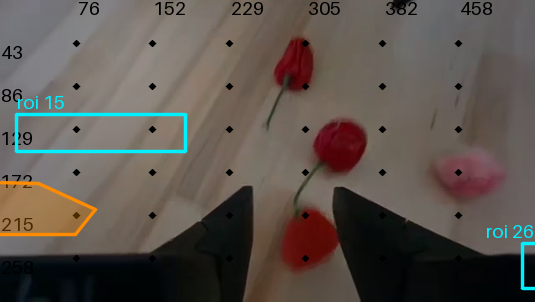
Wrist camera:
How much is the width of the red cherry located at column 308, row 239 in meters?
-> 0.027 m.
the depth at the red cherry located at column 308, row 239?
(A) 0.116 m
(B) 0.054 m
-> A
